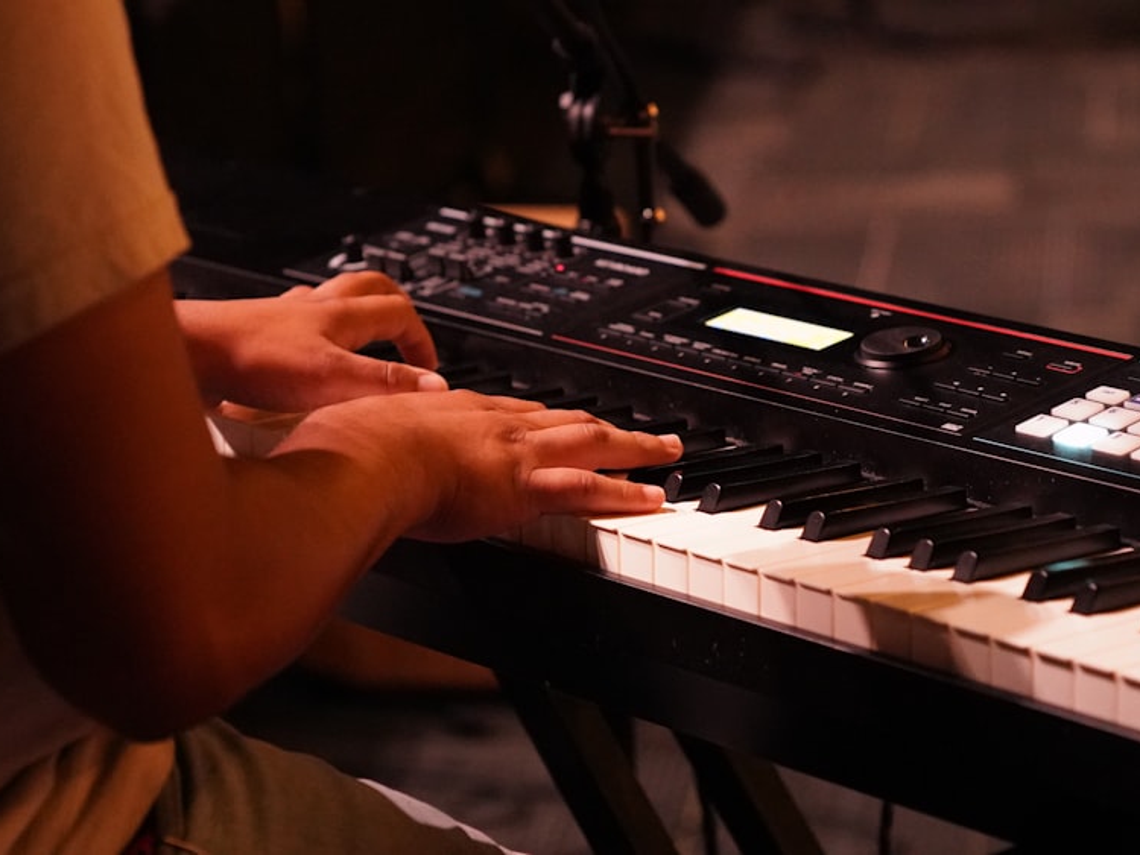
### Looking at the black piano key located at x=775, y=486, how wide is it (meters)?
approx. 0.009m

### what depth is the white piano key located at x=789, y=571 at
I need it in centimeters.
approx. 114.6cm

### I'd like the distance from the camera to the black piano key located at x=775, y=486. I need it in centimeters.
approx. 123.3cm

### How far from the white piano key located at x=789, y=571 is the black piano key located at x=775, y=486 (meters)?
approx. 0.092m

